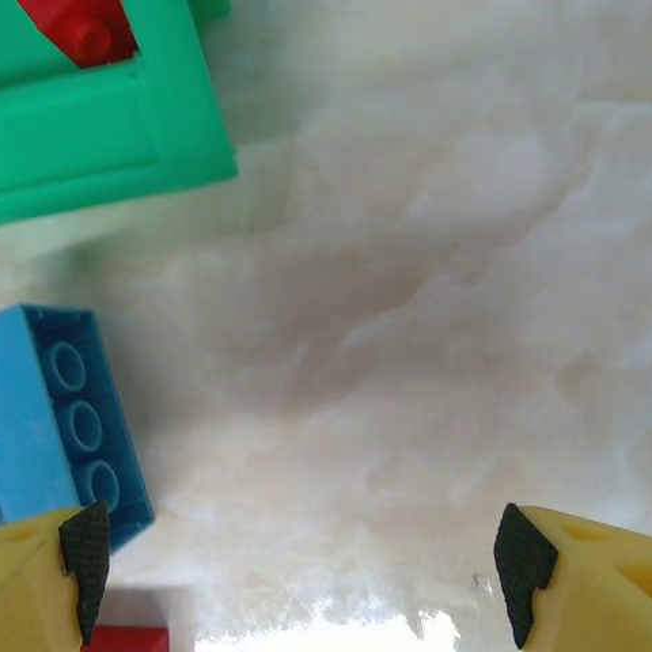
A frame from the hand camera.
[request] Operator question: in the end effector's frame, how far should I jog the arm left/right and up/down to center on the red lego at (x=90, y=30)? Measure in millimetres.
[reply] The sideways and vertical offset from the gripper's axis to the red lego at (x=90, y=30) is 47 millimetres to the left and 82 millimetres up.
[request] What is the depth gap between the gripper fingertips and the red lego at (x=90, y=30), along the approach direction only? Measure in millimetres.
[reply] About 69 millimetres, forward only.
